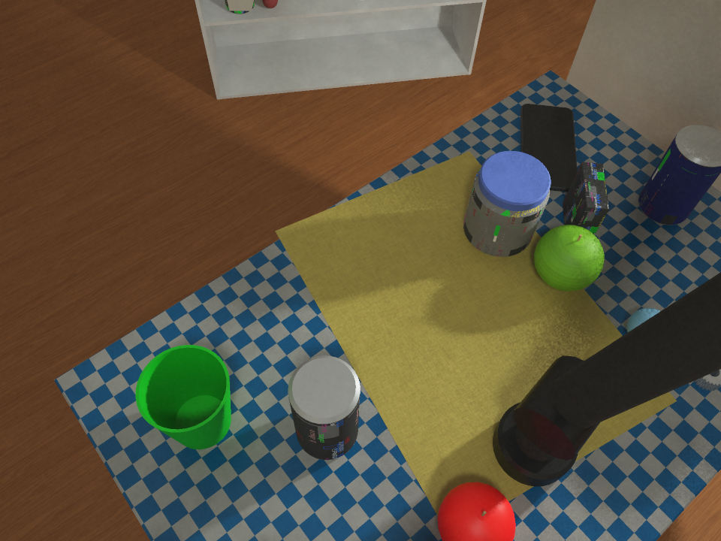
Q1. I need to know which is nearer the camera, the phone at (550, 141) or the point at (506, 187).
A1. The point at (506, 187)

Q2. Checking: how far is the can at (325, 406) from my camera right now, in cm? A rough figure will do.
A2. 57 cm

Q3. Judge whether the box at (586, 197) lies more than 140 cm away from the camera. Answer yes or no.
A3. No

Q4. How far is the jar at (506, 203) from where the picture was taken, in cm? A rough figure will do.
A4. 72 cm

